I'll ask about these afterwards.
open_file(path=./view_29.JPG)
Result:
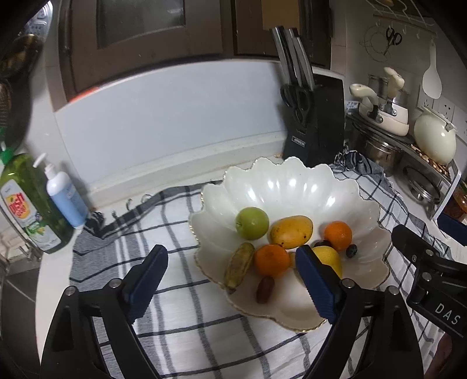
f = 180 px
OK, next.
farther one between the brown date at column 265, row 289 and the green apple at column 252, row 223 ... green apple
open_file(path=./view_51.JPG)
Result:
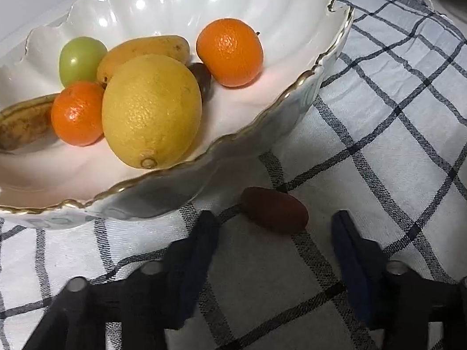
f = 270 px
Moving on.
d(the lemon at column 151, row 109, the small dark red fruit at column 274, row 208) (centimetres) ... 7.1
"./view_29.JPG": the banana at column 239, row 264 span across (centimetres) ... 2.2
